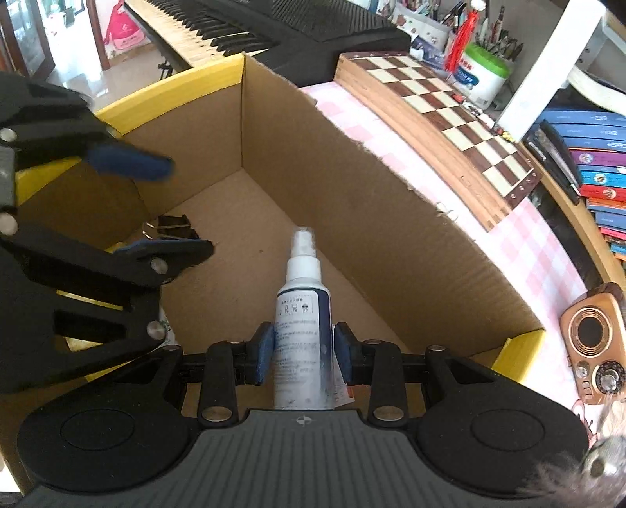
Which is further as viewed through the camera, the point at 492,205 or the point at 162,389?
the point at 492,205

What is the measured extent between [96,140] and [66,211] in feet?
0.262

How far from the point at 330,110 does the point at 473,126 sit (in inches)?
7.13

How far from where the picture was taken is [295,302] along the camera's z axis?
0.445ft

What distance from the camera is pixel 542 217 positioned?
1.023ft

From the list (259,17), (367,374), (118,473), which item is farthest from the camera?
(259,17)

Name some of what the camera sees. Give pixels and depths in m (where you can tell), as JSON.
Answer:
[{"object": "white spray bottle", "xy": [301, 312], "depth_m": 0.132}, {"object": "small brown radio", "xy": [590, 344]}]

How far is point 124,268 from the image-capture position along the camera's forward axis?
8.5 cm

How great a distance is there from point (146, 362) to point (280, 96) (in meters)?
0.156

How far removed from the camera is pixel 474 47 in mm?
335

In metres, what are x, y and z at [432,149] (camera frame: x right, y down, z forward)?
(0.145, -0.123, 0.285)

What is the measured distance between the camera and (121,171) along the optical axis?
11.9cm

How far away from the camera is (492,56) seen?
331 mm

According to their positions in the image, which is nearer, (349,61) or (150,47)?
(349,61)

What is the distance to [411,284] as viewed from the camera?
0.529 ft

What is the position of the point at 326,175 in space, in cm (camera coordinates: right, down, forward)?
(1.4, -5.0, 17.0)

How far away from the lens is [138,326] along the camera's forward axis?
0.262ft

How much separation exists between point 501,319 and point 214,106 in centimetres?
21.6
